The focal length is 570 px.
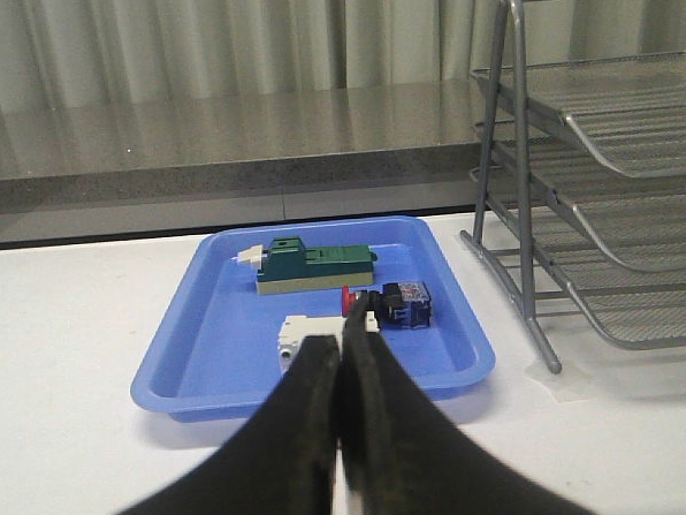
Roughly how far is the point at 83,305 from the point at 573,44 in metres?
1.058

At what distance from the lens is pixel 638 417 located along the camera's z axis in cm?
38.8

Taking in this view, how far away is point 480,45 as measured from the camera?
1.138m

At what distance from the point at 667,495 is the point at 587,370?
116 mm

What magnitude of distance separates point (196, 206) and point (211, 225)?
0.102ft

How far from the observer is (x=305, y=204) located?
0.728 metres

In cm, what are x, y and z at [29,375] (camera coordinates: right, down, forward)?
(-25.7, 9.6, 47.2)

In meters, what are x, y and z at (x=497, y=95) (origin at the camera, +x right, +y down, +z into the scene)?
(0.140, -0.147, 0.511)

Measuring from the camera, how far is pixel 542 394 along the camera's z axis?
1.356 ft

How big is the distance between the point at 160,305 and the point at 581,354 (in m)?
0.387

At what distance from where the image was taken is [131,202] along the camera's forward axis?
711mm

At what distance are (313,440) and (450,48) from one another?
3.819 ft

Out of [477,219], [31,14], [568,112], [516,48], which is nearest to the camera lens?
[568,112]

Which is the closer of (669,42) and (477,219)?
(477,219)

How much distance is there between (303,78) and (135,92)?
0.340 meters

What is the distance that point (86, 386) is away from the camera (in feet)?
1.485

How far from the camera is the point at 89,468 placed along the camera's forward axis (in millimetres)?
373

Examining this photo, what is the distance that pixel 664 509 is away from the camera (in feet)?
1.062

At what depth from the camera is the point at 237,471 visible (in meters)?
0.063

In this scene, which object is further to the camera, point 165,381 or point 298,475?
point 165,381

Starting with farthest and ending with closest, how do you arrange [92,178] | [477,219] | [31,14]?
[31,14] → [92,178] → [477,219]

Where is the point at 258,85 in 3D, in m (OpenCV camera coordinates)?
(-0.169, -0.342, 1.123)

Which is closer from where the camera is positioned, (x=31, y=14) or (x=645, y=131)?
(x=645, y=131)
